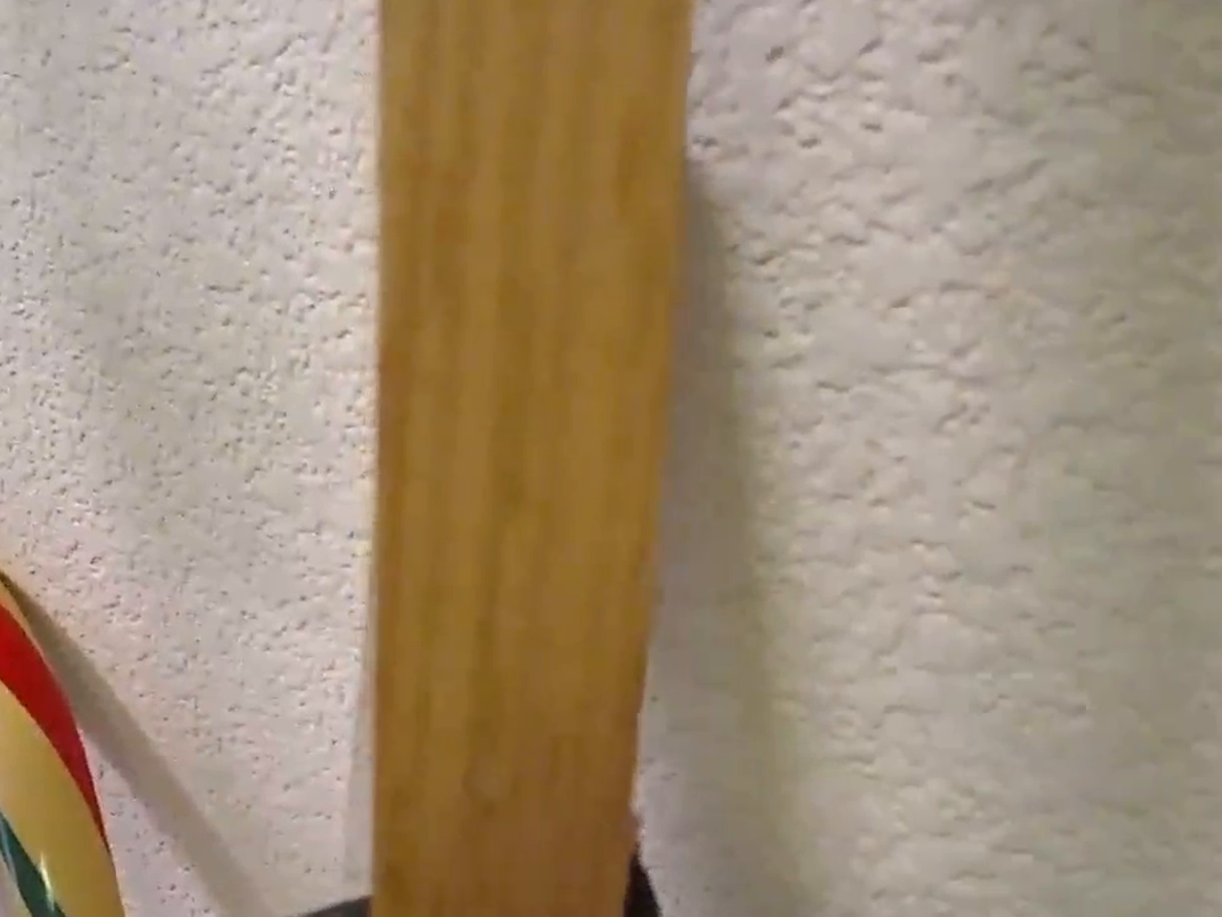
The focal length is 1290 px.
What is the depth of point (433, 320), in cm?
9.4
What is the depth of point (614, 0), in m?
0.085
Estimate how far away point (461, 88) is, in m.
0.088
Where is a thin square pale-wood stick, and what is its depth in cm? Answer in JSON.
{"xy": [533, 136], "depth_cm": 8.9}
